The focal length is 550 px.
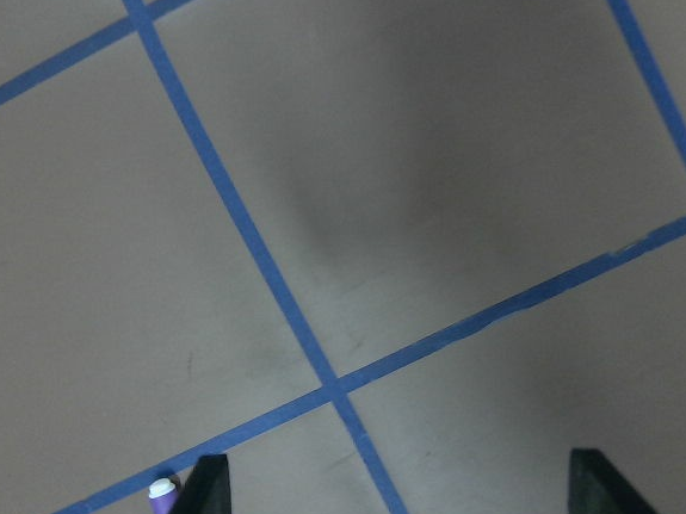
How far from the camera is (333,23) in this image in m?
0.31

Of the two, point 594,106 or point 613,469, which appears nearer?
point 613,469

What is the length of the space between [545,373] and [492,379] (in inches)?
1.21

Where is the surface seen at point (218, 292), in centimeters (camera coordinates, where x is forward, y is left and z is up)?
(32.5, 7.3, -2.1)

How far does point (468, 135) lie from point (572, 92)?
6.1cm

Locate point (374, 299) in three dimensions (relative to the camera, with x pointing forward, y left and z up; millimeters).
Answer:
(319, -18, -25)

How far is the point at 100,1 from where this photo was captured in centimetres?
31.8

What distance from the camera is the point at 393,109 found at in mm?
311

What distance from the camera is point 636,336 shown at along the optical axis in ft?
1.02

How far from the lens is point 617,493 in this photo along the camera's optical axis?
11.9 cm

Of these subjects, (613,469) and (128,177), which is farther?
(128,177)

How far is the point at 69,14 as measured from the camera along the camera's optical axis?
0.32m

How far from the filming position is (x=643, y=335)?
1.021 ft

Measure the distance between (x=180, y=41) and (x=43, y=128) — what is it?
0.10 metres

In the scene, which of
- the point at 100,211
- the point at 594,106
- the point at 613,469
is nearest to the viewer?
the point at 613,469

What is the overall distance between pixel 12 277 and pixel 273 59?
20.1cm

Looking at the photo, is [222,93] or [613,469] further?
[222,93]

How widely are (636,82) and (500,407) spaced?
197 millimetres

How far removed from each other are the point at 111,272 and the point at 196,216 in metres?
0.06

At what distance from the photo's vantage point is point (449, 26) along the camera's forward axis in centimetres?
30.6

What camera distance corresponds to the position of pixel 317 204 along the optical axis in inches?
12.50

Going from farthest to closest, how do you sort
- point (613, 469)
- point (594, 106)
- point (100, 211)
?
point (100, 211) → point (594, 106) → point (613, 469)

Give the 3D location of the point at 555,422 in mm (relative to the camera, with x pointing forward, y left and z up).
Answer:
(318, -124, -97)
